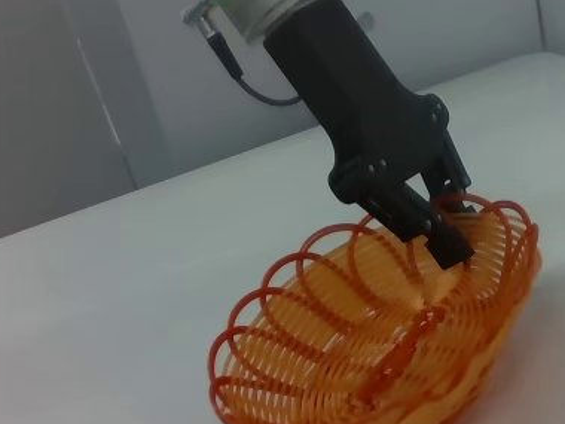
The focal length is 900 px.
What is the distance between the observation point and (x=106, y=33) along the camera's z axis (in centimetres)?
83.5

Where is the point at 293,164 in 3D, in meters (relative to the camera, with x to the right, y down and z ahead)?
(0.009, -0.040, 0.765)

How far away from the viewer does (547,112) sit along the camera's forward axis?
707mm

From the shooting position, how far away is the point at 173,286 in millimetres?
598

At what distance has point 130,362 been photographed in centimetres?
51.7

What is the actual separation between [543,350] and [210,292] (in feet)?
0.77

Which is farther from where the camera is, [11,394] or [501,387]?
[11,394]

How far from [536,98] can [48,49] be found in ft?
1.70

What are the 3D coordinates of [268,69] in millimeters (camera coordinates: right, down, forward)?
(-13, -135, 858)

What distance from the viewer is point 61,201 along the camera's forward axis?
1.05 m

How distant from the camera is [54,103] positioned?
3.303 ft

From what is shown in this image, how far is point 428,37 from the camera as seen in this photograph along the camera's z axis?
0.86 m

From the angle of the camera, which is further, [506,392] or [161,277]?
[161,277]

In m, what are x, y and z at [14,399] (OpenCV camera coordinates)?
(-0.147, 0.104, 0.516)

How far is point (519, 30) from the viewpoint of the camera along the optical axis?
2.898 ft

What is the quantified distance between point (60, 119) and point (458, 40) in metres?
0.44

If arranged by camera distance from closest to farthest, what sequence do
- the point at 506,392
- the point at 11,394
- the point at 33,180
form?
the point at 506,392 → the point at 11,394 → the point at 33,180

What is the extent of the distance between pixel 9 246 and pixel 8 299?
0.12 metres

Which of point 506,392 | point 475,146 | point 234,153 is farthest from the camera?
point 234,153

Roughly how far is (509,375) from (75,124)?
0.72 m

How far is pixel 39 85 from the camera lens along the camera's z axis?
39.21 inches

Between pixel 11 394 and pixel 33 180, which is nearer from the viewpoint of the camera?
pixel 11 394

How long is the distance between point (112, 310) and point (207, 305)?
0.07m
